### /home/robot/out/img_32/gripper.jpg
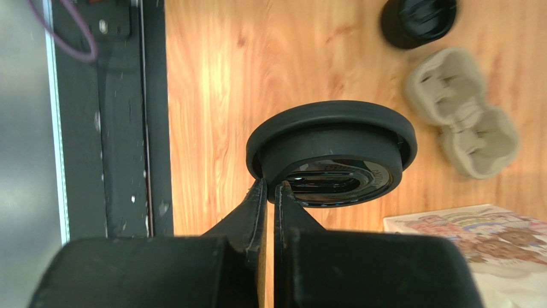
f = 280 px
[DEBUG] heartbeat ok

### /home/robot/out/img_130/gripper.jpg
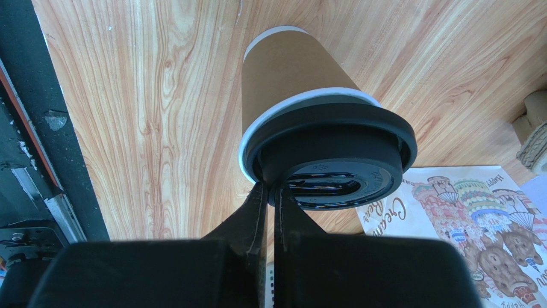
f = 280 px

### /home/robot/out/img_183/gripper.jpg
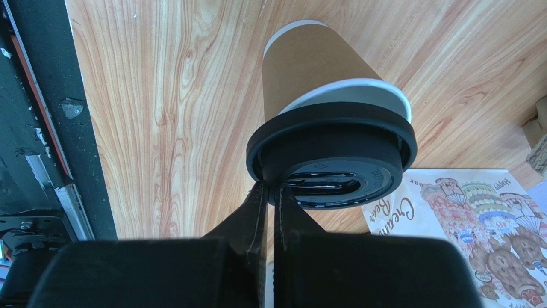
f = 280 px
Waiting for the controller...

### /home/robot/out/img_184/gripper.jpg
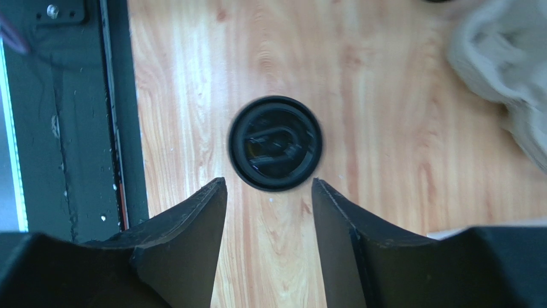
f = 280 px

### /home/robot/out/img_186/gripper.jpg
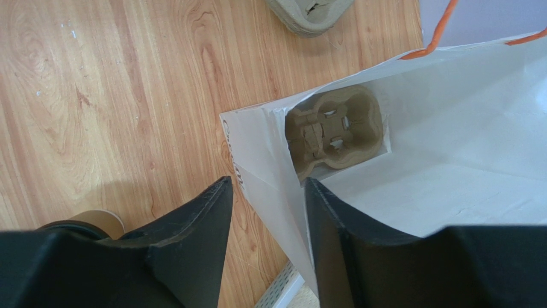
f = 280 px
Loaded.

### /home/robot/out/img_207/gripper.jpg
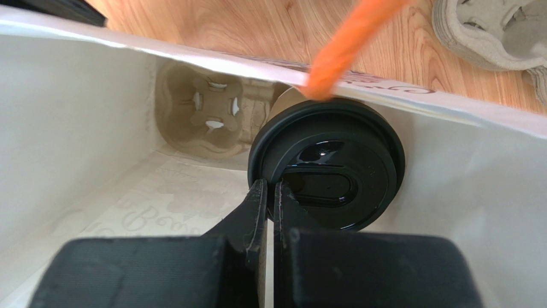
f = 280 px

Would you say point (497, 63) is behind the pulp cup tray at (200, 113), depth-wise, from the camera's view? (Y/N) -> N
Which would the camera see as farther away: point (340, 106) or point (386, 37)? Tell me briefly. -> Looks like point (386, 37).
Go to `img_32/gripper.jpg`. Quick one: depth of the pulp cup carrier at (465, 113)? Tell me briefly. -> Somewhere near 42 centimetres.
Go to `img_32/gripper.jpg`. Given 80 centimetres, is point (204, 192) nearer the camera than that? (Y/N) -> Y
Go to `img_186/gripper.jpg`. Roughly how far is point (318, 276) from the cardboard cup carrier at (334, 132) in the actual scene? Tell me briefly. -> About 31 centimetres.
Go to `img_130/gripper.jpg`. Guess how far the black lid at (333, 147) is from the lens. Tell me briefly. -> Estimated at 12 centimetres.
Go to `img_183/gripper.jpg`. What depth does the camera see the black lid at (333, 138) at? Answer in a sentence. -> It's 12 centimetres away.
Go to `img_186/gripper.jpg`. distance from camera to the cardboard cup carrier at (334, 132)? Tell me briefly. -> Roughly 41 centimetres.
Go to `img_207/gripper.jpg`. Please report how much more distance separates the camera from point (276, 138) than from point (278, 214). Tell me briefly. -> 5 centimetres more distance.
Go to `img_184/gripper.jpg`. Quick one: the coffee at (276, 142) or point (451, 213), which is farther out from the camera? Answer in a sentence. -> Point (451, 213), it's more distant.
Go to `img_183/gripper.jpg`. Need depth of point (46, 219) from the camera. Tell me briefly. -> Somewhere near 33 centimetres.
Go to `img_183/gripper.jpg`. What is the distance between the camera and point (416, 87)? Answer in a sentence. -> Its depth is about 27 centimetres.
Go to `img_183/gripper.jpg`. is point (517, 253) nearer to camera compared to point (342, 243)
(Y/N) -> N
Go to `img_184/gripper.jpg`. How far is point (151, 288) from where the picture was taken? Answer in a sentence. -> The depth is 6 centimetres.
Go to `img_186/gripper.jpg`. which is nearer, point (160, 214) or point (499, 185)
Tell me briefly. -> Point (499, 185), by the look of it.
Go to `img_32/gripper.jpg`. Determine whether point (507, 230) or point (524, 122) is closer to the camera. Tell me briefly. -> point (507, 230)
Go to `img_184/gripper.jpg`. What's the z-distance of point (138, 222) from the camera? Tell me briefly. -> Looks like 37 centimetres.
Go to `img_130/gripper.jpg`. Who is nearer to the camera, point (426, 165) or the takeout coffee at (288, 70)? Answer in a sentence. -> The nearer one is the takeout coffee at (288, 70).
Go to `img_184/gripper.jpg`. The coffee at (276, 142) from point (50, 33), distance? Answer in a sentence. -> I get 33 centimetres.
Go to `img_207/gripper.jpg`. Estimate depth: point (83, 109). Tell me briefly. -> 20 centimetres or so.
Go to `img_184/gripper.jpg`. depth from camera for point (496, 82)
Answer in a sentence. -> Point (496, 82) sits about 28 centimetres away.
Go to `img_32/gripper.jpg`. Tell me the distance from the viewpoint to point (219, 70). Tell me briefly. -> Looks like 43 centimetres.
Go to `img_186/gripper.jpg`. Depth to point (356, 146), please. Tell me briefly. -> Roughly 40 centimetres from the viewpoint.
